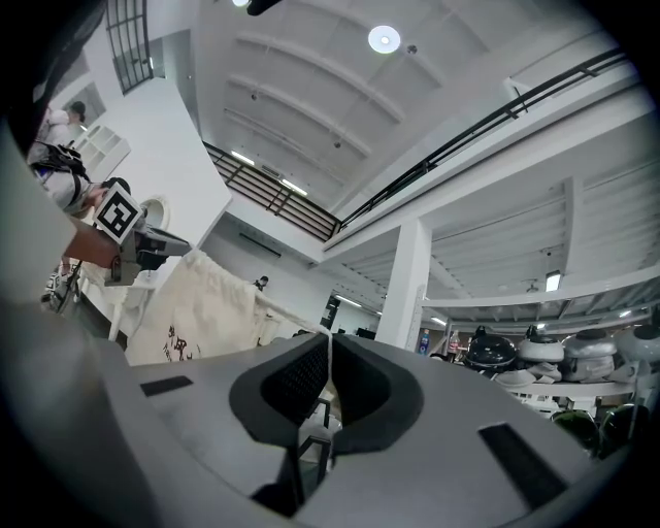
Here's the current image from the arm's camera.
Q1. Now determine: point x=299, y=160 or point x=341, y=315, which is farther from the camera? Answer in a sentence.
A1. The farther one is point x=341, y=315.

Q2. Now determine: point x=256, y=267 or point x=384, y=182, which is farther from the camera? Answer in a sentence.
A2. The farther one is point x=384, y=182.

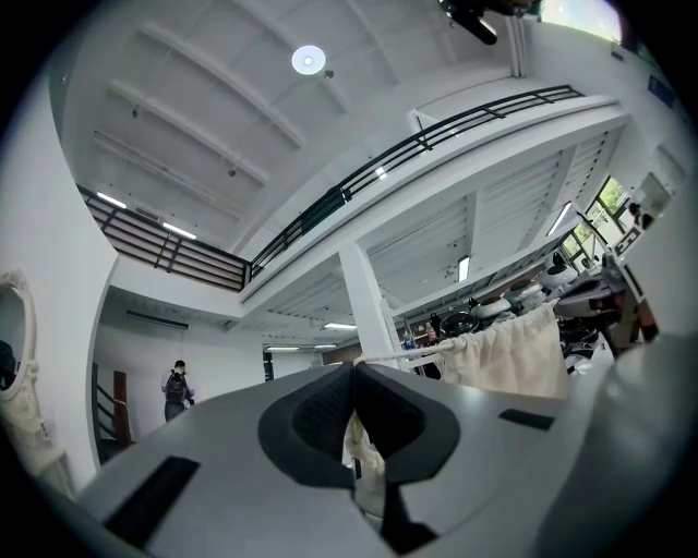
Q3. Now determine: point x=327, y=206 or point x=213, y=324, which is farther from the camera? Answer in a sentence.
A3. The farther one is point x=213, y=324.

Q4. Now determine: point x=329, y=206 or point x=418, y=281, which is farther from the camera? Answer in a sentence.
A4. The farther one is point x=418, y=281.

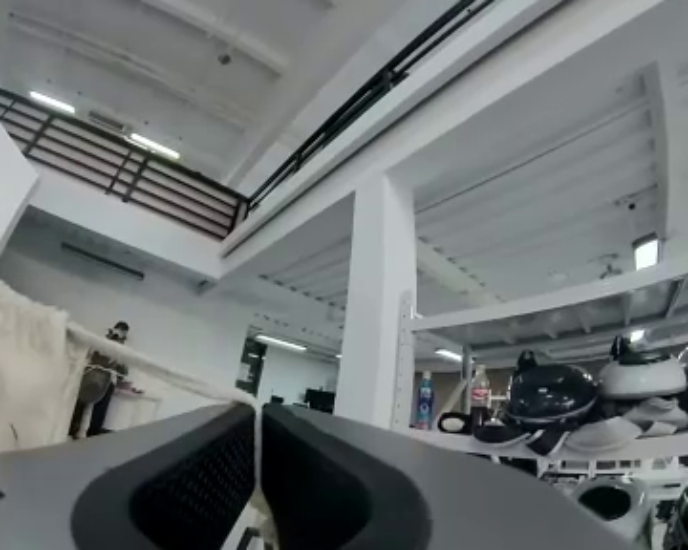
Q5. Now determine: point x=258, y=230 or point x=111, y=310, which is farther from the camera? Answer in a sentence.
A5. The farther one is point x=111, y=310.

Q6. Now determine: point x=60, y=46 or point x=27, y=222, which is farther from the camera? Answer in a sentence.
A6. The farther one is point x=60, y=46.

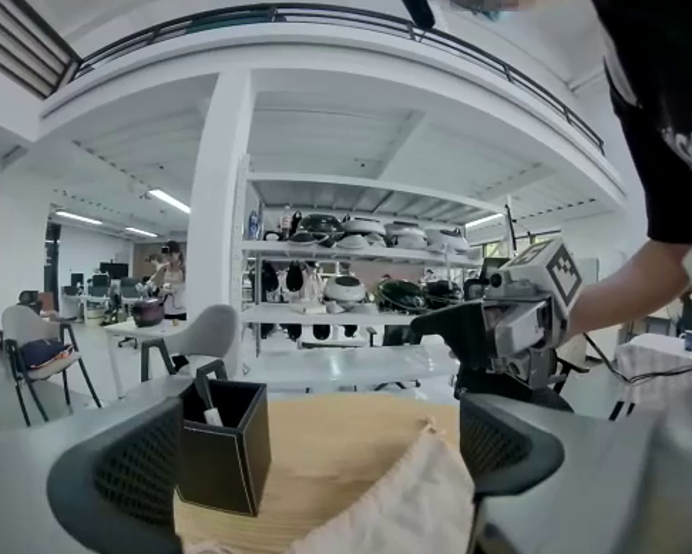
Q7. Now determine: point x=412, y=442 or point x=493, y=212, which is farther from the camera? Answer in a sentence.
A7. The farther one is point x=493, y=212.

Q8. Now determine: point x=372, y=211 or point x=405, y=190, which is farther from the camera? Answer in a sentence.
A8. The farther one is point x=372, y=211.

